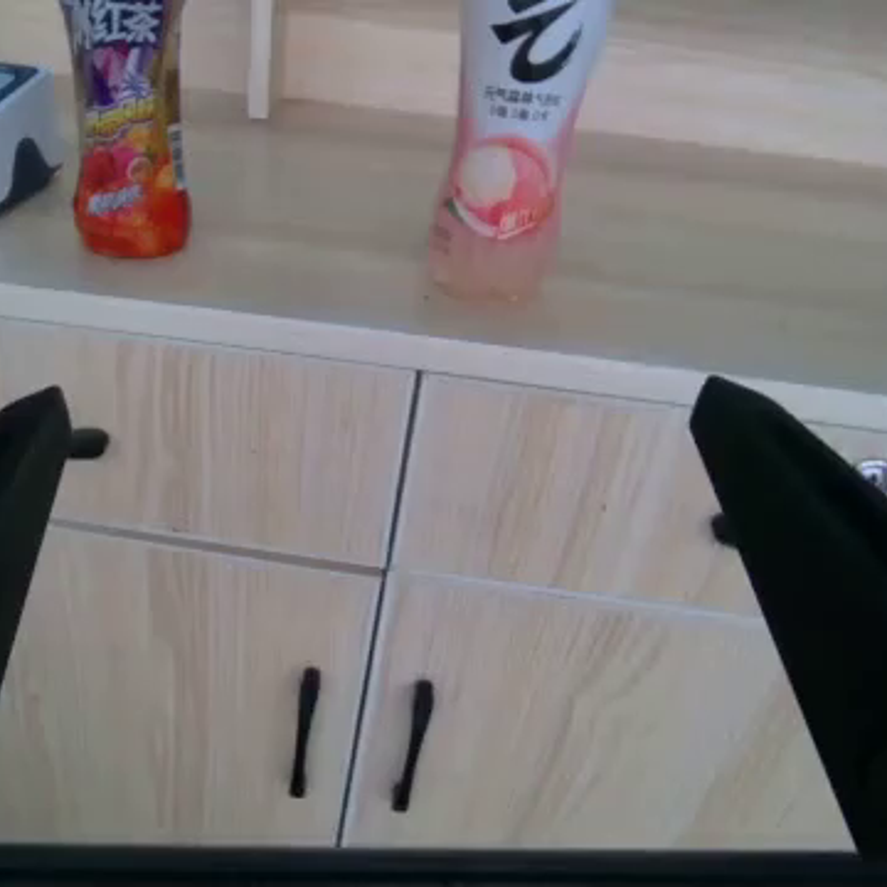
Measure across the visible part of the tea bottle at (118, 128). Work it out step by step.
Real span ≈ 5.0 cm
Edge pixels: (77, 130), (178, 126)
Span in pixels = √((178 - 77)² + (130 - 126)²) = 101 px
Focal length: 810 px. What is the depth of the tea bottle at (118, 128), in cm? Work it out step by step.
Distance = focal length × real span / span in pixels = 810 × 5.0 / 101 = 40.1 cm
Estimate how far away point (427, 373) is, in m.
0.396
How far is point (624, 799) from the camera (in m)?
0.554
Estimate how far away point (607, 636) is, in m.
0.476
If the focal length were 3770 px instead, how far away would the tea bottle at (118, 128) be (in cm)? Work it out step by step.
Distance = focal length × real span / span in pixels = 3770 × 5.0 / 101 = 186.6 cm
